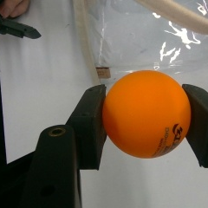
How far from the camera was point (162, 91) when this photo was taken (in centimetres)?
8.4

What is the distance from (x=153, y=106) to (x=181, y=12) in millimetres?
46

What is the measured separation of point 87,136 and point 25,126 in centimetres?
27.3

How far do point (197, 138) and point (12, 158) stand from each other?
31.1 centimetres

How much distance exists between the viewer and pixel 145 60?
0.30 metres

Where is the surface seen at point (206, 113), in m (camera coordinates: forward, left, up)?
(0.074, -0.043, -0.004)

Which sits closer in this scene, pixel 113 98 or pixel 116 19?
pixel 113 98

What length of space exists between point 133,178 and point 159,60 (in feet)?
0.61

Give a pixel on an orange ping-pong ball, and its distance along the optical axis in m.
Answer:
(146, 114), 0.081 m

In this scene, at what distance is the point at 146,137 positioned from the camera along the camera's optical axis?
0.08 metres

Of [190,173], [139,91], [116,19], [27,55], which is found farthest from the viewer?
[27,55]

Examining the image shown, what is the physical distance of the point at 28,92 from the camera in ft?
1.09

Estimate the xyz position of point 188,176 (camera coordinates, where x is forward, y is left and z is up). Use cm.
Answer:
(25.3, -12.0, -10.3)

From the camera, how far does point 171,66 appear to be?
0.932 ft

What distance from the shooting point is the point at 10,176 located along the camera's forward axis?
0.231 ft

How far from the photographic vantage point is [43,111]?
0.32m

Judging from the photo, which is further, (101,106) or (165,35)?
(165,35)

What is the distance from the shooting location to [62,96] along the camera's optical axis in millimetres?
317
